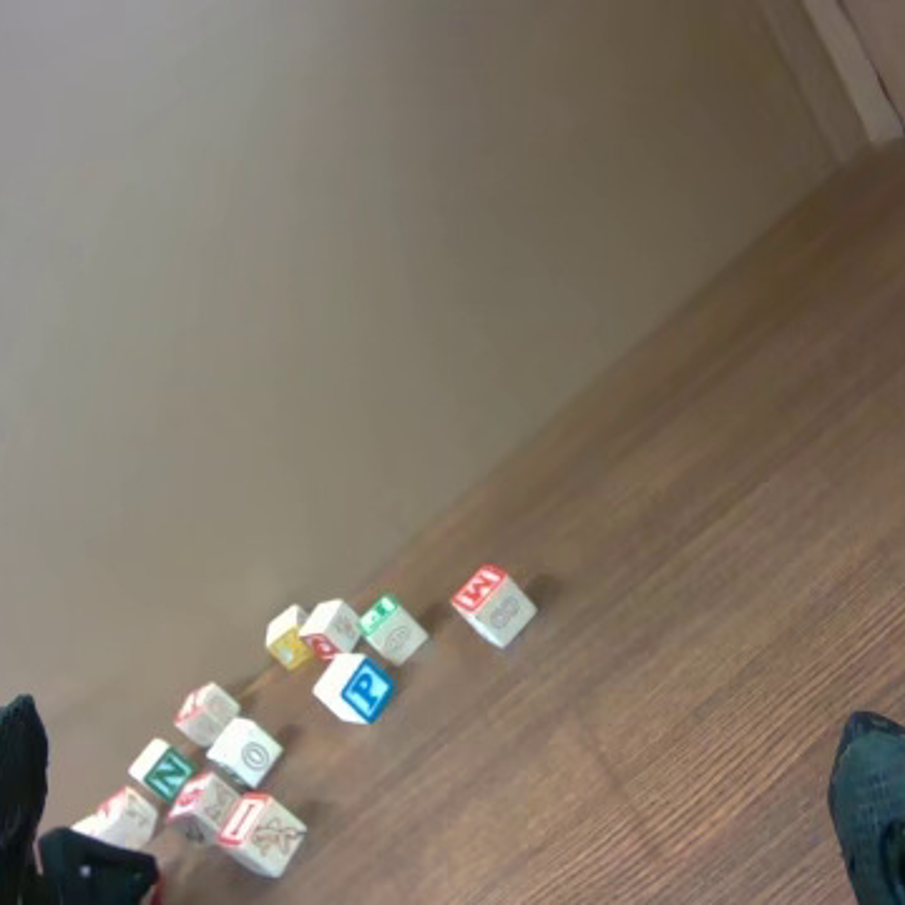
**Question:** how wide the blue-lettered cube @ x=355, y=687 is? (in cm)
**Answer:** about 4.1 centimetres

